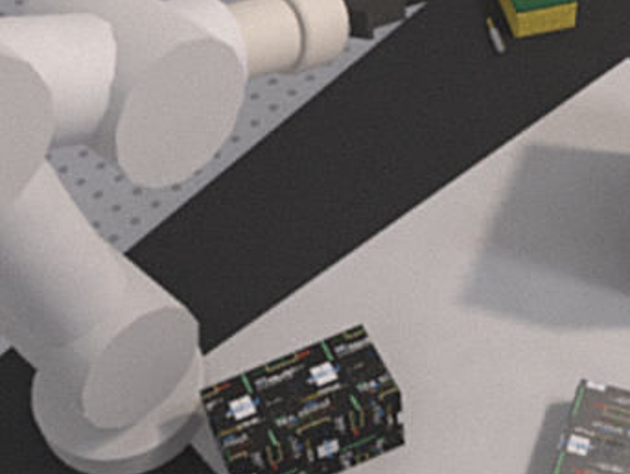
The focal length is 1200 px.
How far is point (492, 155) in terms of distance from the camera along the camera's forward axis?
1.104m

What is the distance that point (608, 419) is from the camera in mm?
883

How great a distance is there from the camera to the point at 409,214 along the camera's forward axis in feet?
3.507

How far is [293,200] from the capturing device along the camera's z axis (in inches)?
43.12

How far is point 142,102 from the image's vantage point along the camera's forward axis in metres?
0.732

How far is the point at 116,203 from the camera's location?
200.5cm

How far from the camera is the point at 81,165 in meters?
2.071
